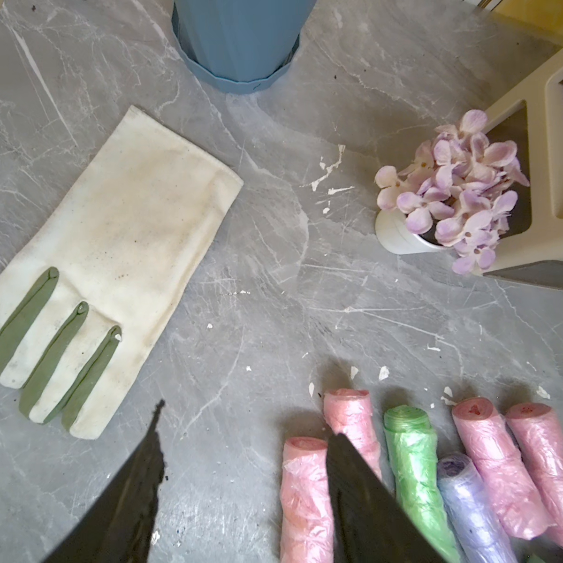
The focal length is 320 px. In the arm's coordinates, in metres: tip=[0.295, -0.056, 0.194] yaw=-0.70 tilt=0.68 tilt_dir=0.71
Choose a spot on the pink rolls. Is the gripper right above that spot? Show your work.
Pink rolls: at (304, 487)
Spot straight below the gripper: (213, 380)
Error right in the image ≈ 0.070 m
Error up in the image ≈ -0.072 m
Image right, in the arm's axes = (cos(yaw), sin(yaw)) = (cos(-0.70), sin(-0.70)) = (0.765, -0.644)
Image up, in the arm's axes = (-sin(yaw), cos(yaw)) = (0.644, 0.765)
Move = error right · image right + error up · image up = 0.070 · (0.765, -0.644) + (-0.072) · (0.644, 0.765) = (0.007, -0.100) m
New position = tip + move = (0.295, -0.056) + (0.007, -0.100) = (0.302, -0.156) m
Length of the move = √(0.007² + (-0.100)²) = 0.100 m
Lined up (within 0.02 m)? 0.100 ≥ 0.02, so no
